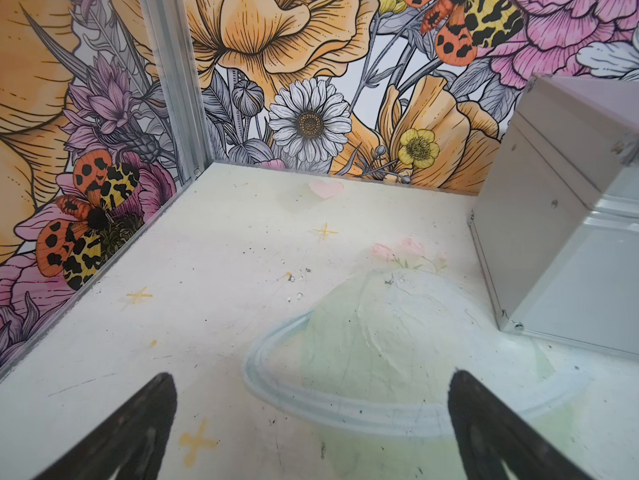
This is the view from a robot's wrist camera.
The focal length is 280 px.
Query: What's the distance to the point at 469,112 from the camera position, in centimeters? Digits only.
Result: 38.0
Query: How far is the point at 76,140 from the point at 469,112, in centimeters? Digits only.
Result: 47.0
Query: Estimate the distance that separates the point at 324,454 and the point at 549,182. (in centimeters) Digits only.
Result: 23.6
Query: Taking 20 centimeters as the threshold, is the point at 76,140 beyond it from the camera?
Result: yes
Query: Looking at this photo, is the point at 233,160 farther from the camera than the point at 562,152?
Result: yes
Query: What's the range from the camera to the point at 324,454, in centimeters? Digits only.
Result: 17.9
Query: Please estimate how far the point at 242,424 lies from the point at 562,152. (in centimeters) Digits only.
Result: 28.1
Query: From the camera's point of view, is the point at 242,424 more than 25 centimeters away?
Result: no
